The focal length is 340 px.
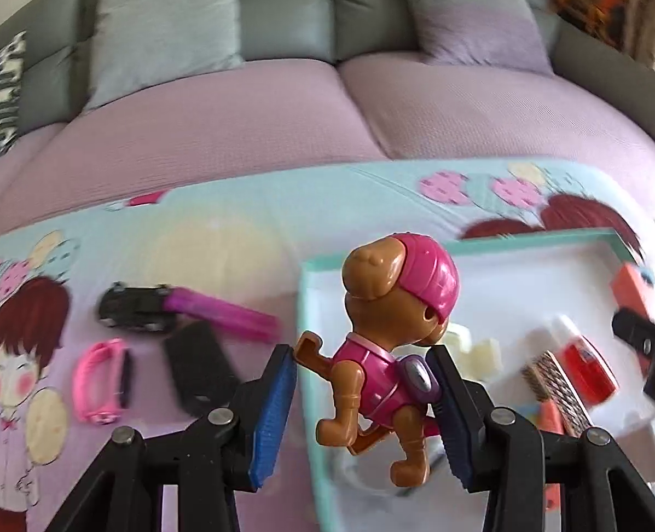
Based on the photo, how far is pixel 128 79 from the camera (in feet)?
1.890

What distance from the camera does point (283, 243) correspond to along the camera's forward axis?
28.1 cm

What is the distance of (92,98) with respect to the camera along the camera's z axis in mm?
577

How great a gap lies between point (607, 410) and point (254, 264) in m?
0.298

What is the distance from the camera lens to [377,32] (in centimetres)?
71.3

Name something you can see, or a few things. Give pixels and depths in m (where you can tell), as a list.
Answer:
- teal-rimmed white tray (319, 301): 0.240 m
- magenta bar (222, 318): 0.221 m
- pink cap (428, 278): 0.100 m
- black charger (198, 373): 0.186 m
- cream clip (474, 351): 0.178 m
- pink band (99, 381)

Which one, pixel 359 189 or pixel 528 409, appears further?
pixel 359 189

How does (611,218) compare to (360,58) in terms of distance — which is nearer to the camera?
(611,218)

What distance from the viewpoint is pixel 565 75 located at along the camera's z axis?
0.716 metres

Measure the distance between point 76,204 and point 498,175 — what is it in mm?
547

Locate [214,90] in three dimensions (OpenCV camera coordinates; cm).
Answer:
(-22.1, -33.0, 55.0)

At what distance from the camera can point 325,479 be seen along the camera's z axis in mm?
150

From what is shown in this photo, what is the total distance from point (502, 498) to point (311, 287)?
0.191m

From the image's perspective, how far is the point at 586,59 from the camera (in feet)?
2.143

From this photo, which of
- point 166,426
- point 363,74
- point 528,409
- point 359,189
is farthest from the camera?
point 363,74

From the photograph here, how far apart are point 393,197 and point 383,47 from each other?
2.176 ft

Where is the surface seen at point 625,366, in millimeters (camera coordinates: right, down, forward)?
(233, 81, 179)

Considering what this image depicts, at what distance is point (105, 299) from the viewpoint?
0.733 feet
